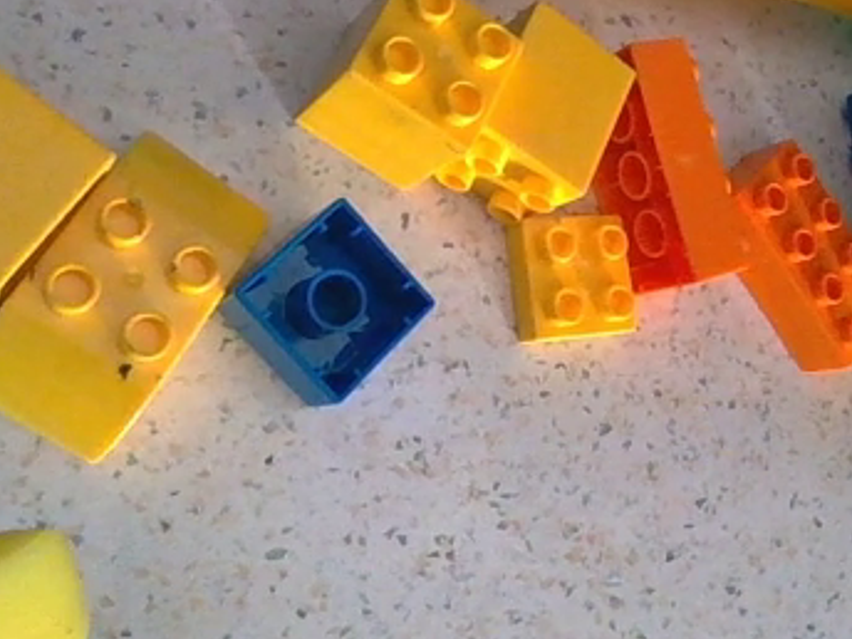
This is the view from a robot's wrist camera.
Picture this frame reflected across its vertical center line. On which side of the yellow lego at column 90, row 333, left or right, does the blue brick at column 328, row 308 land? Answer: left
Shove the yellow lego at column 90, row 333 away from the blue brick at column 328, row 308: does it go right or left in this picture? Answer: left
